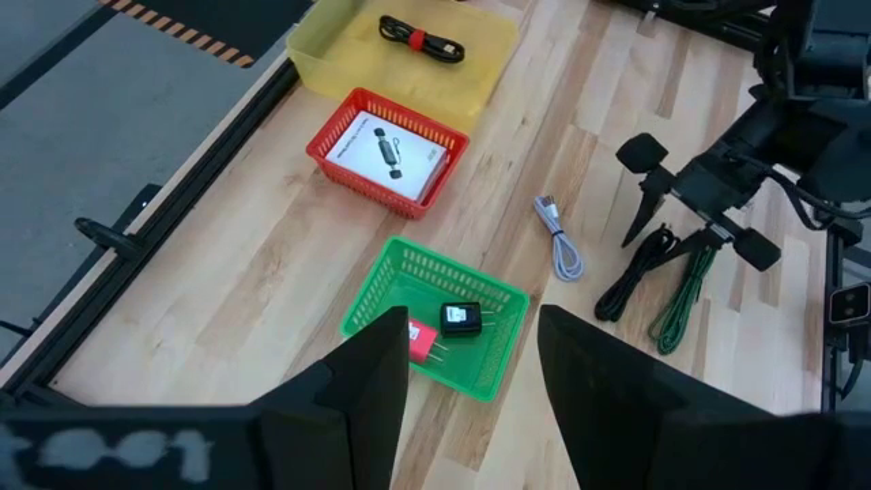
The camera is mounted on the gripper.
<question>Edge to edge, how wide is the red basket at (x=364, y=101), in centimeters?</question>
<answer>Edge to edge, the red basket at (x=364, y=101) spans 15 centimeters.</answer>
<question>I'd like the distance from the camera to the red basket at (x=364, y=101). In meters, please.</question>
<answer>The estimated depth of the red basket at (x=364, y=101) from the camera is 0.53 meters.</answer>
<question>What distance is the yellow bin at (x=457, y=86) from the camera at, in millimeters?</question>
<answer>In this image, the depth of the yellow bin at (x=457, y=86) is roughly 617 millimeters.</answer>
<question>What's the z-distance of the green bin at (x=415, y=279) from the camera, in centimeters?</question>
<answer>The green bin at (x=415, y=279) lies at roughly 48 centimeters from the camera.</answer>
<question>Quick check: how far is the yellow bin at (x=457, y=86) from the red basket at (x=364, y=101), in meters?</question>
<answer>The yellow bin at (x=457, y=86) and the red basket at (x=364, y=101) sit about 0.15 meters from each other.</answer>
